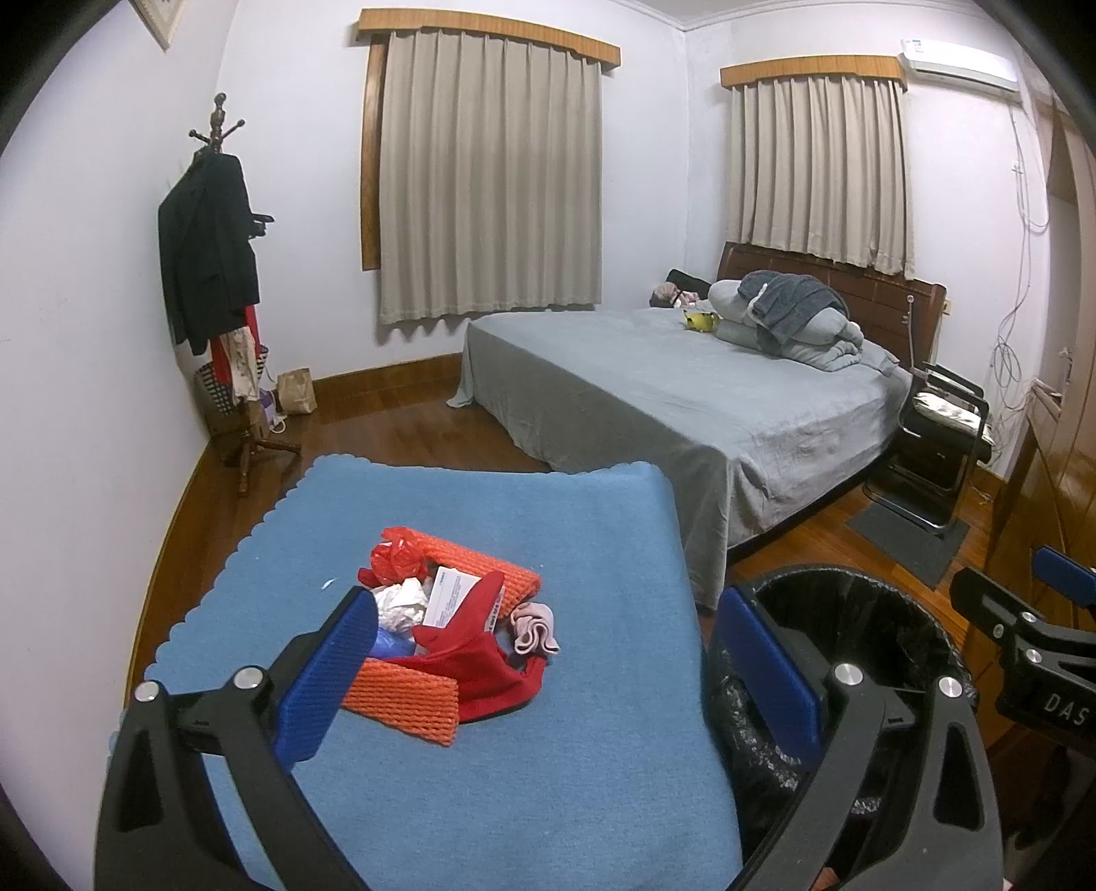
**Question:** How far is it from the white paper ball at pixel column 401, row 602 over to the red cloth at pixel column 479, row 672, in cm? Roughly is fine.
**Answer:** 9

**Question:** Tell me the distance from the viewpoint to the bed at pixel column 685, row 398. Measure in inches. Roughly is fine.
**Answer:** 43

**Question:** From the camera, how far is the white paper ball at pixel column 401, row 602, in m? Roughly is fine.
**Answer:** 0.33

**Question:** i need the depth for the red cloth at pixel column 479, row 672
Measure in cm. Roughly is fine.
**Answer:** 29

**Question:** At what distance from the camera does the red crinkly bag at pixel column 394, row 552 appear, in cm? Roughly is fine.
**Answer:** 38

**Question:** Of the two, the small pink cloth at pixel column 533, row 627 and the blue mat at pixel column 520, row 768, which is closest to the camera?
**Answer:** blue mat

